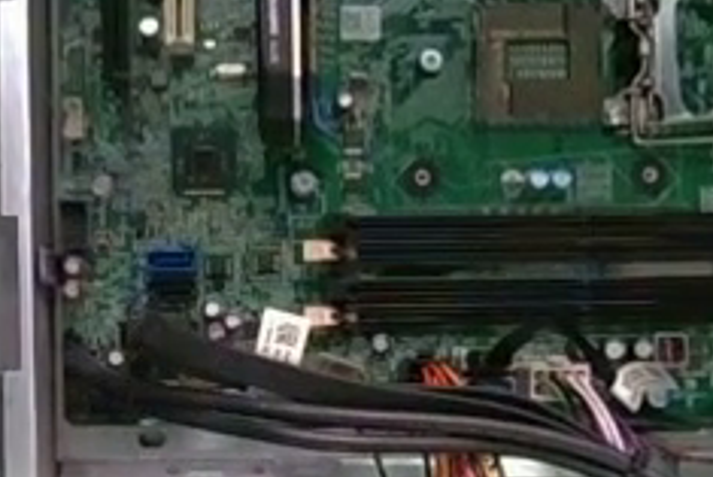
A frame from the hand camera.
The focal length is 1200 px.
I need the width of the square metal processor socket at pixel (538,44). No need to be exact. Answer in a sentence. From the image, the width of the square metal processor socket at pixel (538,44) is estimated at 0.04 meters.
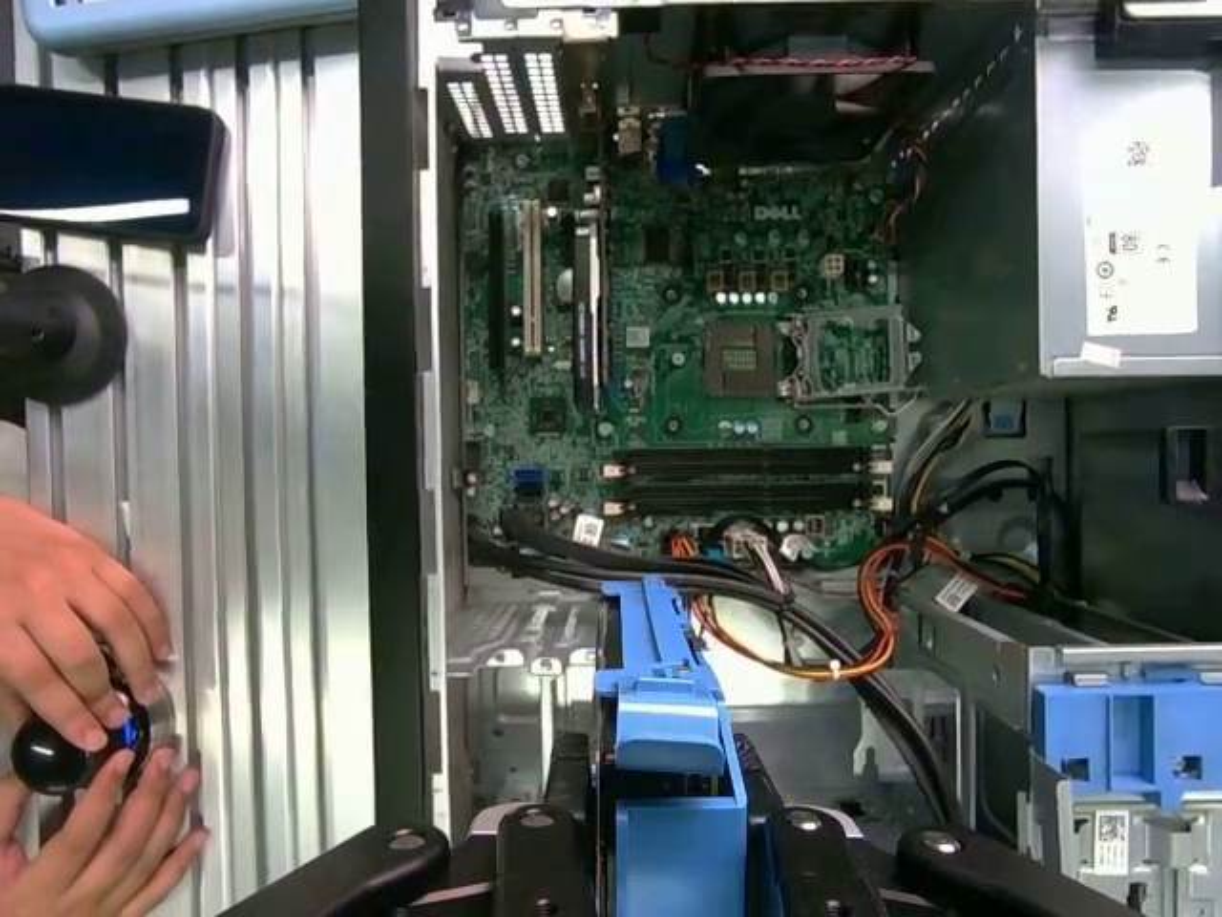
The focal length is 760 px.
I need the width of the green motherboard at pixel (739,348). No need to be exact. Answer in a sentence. From the image, the width of the green motherboard at pixel (739,348) is estimated at 0.25 meters.
